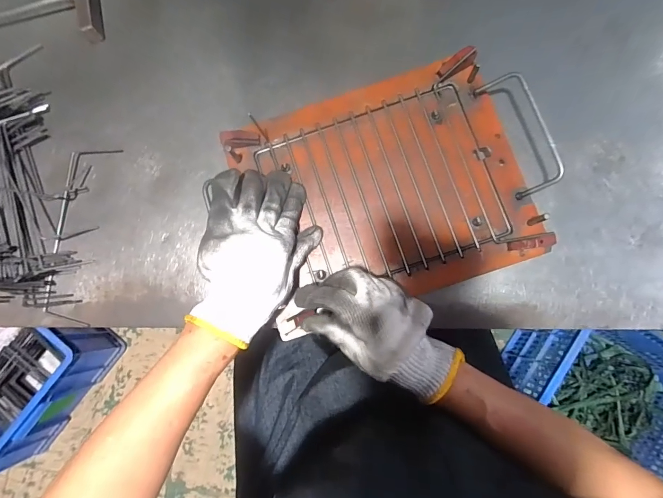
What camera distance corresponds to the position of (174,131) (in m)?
0.443

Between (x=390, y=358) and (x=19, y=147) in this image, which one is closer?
(x=390, y=358)

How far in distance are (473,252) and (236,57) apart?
374 mm

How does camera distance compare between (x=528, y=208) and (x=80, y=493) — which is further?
(x=528, y=208)

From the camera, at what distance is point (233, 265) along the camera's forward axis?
33.8 centimetres

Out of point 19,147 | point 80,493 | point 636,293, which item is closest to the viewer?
point 80,493

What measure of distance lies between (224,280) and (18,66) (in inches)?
16.48

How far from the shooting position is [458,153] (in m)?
0.408

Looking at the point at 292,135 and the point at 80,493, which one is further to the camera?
the point at 292,135

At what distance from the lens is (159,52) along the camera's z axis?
18.14 inches

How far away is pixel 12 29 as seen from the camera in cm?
46.8

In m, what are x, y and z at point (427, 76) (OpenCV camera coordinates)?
(0.110, -0.197, 0.417)

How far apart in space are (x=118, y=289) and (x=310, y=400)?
261 millimetres

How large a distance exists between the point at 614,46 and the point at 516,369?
0.767 metres

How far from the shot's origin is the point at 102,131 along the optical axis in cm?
44.9

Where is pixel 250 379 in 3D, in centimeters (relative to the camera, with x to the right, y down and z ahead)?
(-11.6, 18.7, 52.0)

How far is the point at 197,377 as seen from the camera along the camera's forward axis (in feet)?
1.018

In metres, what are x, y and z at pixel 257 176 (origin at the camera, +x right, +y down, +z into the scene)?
(-0.082, -0.080, 0.402)

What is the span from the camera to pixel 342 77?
1.429 ft

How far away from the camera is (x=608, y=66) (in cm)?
41.7

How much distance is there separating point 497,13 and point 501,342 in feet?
2.846

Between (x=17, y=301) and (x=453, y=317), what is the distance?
0.505 metres

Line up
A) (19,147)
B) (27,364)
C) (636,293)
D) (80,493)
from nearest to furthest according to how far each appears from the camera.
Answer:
(80,493) → (636,293) → (19,147) → (27,364)
